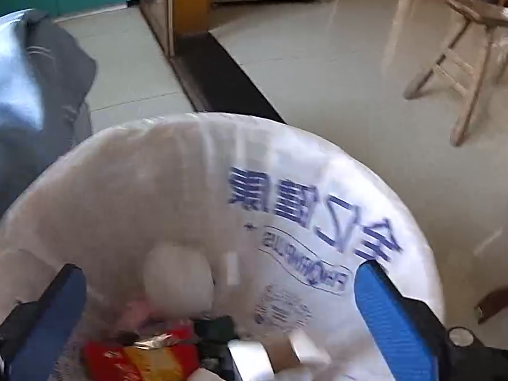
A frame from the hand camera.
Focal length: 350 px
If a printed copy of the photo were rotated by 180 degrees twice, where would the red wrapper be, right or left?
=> left
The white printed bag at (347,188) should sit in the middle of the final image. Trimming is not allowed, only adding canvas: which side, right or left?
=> right
